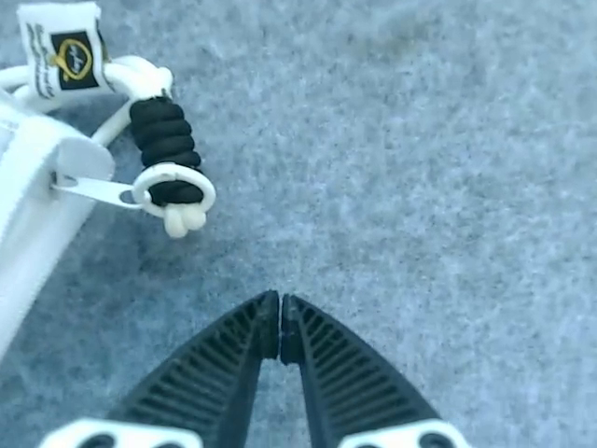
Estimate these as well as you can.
Prompt: Estimate the camera's range to pixel x=377, y=419. Give it in cm. Tell me briefly.
Response: 8.0 centimeters from the camera.

Prompt: What distance is pixel x=520, y=180 from the camera at, in cm? Answer in a sentence.
Response: The camera is 13.5 centimeters from pixel x=520, y=180.

Prompt: Please determine how far apart pixel x=55, y=273 and pixel x=520, y=180 are. Give it in cm. Tell me briefly.
Response: 15.5 centimeters or so.

